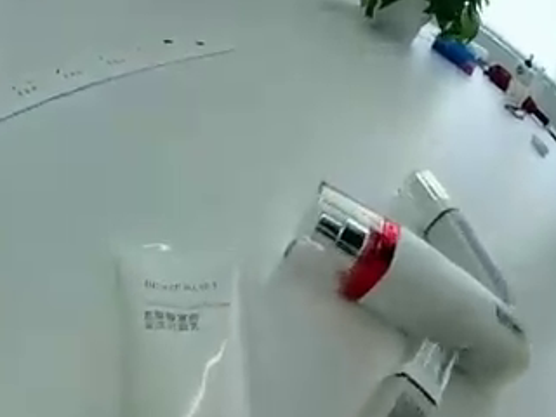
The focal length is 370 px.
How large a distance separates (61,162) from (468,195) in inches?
14.15

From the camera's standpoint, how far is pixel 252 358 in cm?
15.2

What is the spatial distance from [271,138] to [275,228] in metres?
0.089

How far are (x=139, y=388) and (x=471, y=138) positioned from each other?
0.528m

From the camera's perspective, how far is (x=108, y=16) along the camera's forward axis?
1.224 ft

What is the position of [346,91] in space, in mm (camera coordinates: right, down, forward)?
(81, -131, 393)

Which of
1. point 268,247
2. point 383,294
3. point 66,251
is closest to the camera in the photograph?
point 66,251

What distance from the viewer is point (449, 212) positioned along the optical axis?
0.246 metres

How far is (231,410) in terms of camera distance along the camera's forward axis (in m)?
0.116

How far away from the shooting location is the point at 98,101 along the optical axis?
0.243m

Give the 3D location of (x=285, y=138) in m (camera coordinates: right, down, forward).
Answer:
(0.007, -0.054, 0.279)

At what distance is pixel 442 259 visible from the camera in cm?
18.7

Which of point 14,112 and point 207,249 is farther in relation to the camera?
point 14,112

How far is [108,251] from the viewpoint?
0.163 metres

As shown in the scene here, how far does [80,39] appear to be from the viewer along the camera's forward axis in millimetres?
314

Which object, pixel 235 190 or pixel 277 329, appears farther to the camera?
pixel 235 190

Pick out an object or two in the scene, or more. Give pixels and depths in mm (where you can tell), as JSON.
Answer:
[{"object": "white bottle", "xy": [423, 289], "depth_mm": 172}, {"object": "slim clear bottle", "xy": [393, 412]}, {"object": "long white strip", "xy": [79, 75], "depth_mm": 262}]

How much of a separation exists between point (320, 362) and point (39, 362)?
0.128 meters
